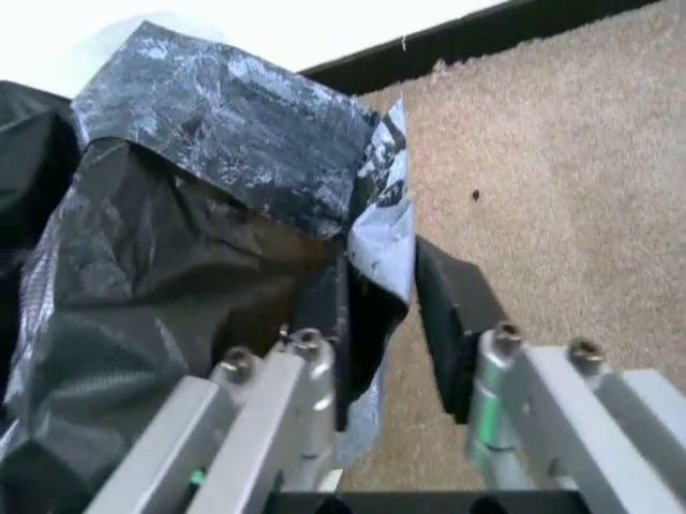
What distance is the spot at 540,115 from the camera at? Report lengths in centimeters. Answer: Depth: 42.3 centimeters.
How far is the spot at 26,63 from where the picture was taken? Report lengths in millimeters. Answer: It's about 517 millimeters away.
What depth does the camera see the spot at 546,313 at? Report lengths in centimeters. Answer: 33.8 centimeters, roughly.
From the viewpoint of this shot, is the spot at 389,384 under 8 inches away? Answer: No
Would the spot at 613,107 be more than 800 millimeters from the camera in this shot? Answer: No
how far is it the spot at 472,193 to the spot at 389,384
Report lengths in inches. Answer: Best guess: 7.8 inches.
